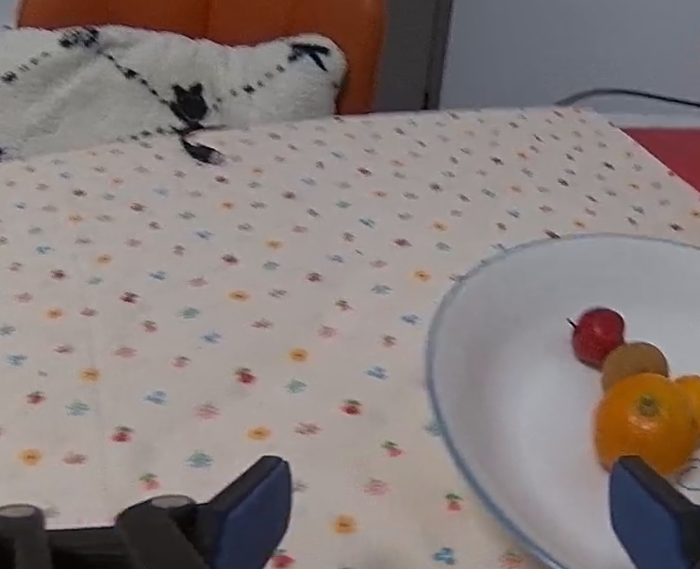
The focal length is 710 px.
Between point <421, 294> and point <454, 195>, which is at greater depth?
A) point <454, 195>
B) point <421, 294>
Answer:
A
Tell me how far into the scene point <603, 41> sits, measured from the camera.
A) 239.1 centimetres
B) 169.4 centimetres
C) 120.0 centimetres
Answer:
C
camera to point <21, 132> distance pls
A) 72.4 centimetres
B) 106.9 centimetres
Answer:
A
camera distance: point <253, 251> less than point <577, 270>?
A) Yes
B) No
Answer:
B
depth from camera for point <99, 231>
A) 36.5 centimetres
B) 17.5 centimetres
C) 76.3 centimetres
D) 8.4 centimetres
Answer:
A
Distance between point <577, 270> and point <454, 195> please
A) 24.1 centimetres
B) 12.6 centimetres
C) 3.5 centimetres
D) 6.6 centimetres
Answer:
B
